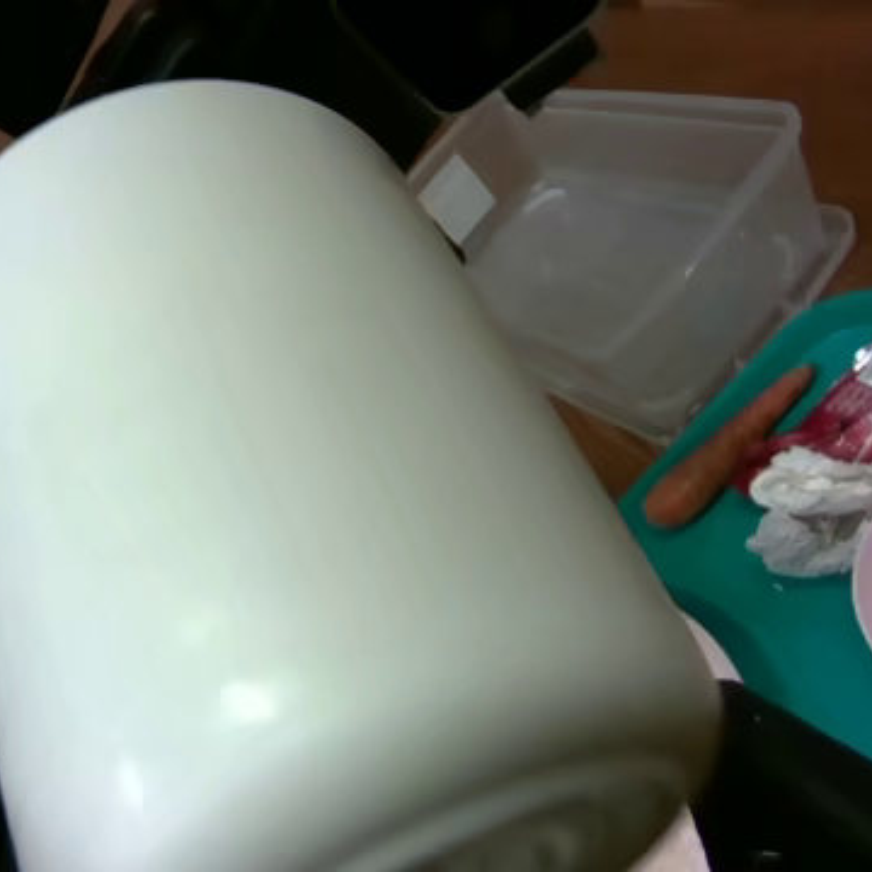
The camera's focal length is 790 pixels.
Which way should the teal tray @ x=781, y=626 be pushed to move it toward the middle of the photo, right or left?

Left.

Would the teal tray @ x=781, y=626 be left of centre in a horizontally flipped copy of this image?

Yes.

